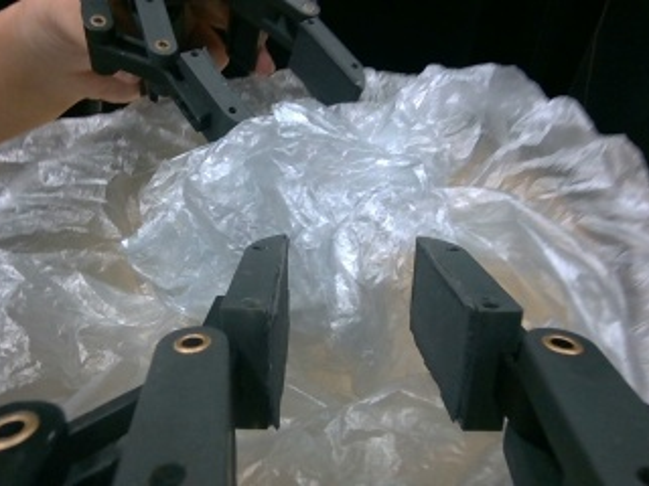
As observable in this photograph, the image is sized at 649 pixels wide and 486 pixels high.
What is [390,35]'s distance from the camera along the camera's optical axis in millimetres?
1525

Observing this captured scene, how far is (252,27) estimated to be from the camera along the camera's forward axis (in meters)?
0.207

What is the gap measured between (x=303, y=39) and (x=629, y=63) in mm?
1720

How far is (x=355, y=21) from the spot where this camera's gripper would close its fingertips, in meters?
1.524

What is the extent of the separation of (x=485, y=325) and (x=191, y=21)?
0.200m

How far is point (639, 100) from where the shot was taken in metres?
1.501

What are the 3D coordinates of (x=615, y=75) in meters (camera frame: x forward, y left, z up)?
(1.516, -0.991, 0.571)

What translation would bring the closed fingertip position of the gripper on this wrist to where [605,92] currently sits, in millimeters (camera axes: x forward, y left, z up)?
(1455, -984, 540)

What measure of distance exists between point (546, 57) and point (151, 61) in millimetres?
1804

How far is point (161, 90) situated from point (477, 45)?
5.841 feet

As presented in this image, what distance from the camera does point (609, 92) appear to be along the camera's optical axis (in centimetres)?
155.7

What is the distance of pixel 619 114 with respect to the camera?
1574 millimetres

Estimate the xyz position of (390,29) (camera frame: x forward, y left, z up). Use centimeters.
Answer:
(151.0, -22.5, 73.3)

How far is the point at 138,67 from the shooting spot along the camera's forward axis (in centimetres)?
15.9

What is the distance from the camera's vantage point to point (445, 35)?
159.6 centimetres

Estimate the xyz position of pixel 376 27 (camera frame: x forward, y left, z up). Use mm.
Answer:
(1484, -173, 728)

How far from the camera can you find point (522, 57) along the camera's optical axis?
1.624 metres

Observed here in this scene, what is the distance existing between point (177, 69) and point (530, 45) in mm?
1755

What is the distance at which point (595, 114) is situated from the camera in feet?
5.361
